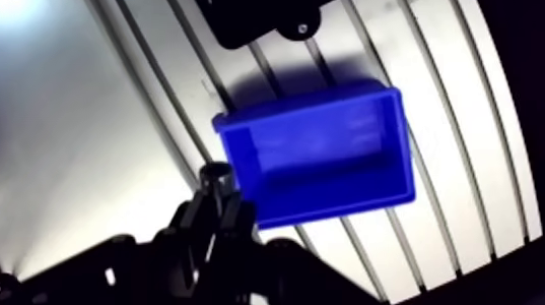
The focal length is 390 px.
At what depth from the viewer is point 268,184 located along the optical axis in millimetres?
411

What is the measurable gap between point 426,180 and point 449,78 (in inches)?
4.46

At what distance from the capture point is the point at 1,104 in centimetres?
40.5

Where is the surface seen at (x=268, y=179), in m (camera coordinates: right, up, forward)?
(-0.004, -0.028, 0.410)

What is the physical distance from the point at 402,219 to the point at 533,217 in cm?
17.6

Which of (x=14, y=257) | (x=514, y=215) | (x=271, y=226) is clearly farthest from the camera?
(x=14, y=257)

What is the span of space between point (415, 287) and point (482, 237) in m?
0.103

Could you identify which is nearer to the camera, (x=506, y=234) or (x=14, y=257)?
(x=506, y=234)

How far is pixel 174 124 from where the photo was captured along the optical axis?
404 mm

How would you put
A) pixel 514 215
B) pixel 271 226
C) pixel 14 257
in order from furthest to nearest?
pixel 14 257, pixel 514 215, pixel 271 226

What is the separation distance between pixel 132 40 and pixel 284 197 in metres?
0.228

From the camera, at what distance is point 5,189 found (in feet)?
1.458

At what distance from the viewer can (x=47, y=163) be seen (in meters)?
0.423

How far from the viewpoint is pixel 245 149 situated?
1.265ft

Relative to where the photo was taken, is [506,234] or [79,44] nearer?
[79,44]

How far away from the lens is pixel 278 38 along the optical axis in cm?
36.4

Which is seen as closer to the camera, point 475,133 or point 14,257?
point 475,133

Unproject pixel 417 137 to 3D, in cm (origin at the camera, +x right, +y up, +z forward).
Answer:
(14.9, 1.6, 38.0)

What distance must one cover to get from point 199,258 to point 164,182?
0.957 feet

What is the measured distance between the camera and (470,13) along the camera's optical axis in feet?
1.091

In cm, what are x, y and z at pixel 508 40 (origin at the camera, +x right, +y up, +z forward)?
(80.6, 39.5, 111.8)

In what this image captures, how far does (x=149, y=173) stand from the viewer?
415 mm

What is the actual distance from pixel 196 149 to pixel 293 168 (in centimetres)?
10.5
